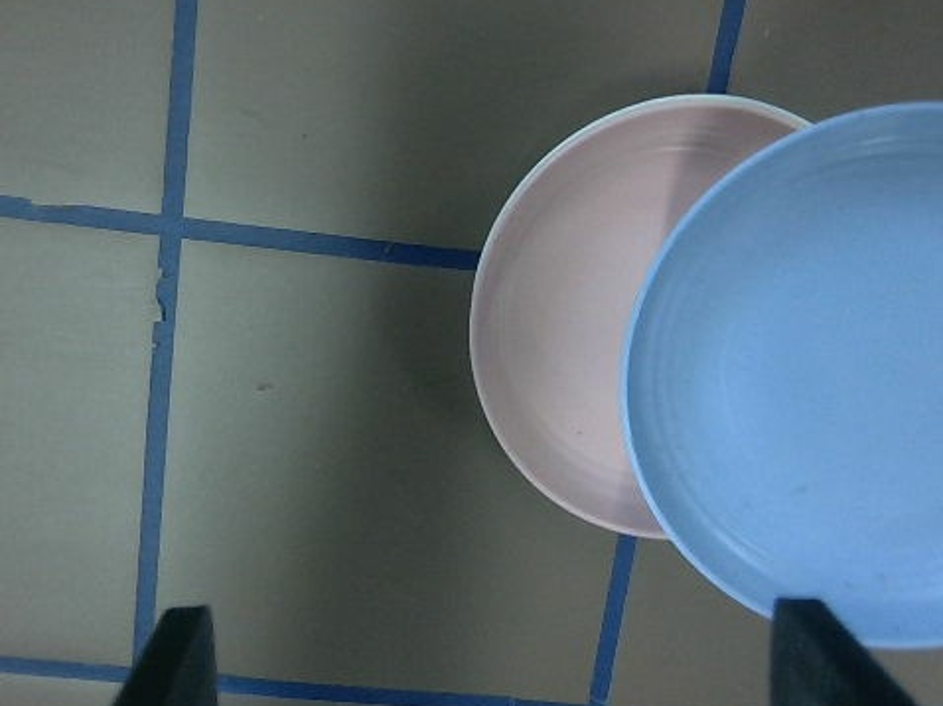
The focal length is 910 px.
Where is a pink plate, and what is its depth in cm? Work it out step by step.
Pixel: (575, 241)
Edge pixels: (539, 488), (676, 97)
Apparent span = √((676 − 539)² + (488 − 97)²) = 414 px
Physical span ≈ 18.7 cm
Distance from the camera = focal length × physical span ÷ apparent span = 910 × 18.7 ÷ 414 = 41.1 cm
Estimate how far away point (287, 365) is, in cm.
44.5
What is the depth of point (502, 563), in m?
0.47
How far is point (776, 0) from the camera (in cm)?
41.4
